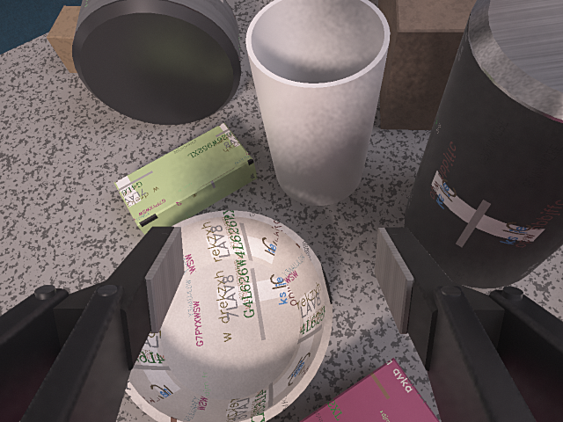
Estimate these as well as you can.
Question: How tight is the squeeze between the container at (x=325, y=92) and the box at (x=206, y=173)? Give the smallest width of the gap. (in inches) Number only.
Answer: 0.4

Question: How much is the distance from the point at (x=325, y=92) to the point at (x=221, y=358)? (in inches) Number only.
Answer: 4.8

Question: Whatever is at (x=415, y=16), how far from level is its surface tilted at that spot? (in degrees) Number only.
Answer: 0

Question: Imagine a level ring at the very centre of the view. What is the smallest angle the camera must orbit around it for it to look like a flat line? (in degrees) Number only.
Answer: 61

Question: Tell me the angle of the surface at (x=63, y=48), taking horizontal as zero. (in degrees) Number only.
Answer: 90

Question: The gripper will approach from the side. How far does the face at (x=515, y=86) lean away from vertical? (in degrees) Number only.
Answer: 45

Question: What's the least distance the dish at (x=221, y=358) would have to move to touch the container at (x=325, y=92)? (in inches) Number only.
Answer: 1.0

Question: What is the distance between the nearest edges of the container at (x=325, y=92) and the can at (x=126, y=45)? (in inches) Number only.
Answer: 1.2

